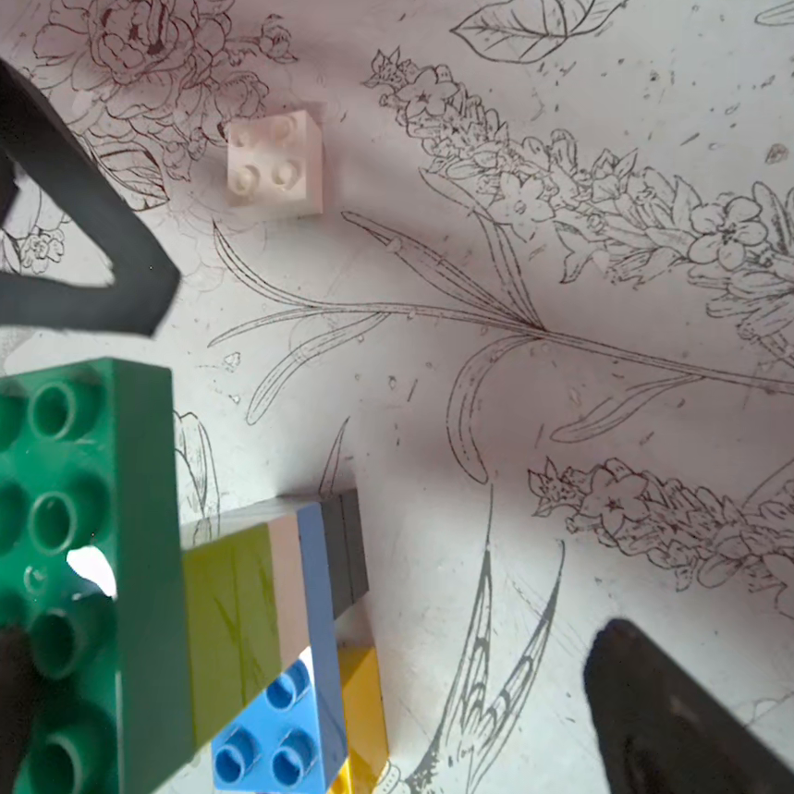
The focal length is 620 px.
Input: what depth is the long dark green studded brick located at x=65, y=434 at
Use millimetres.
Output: Roughly 85 millimetres from the viewpoint.
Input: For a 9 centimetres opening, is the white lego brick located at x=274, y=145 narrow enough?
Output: Yes
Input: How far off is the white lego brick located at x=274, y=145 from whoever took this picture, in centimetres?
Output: Looks like 23.1 centimetres.
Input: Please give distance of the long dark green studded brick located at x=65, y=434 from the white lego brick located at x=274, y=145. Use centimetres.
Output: Close to 16.4 centimetres.
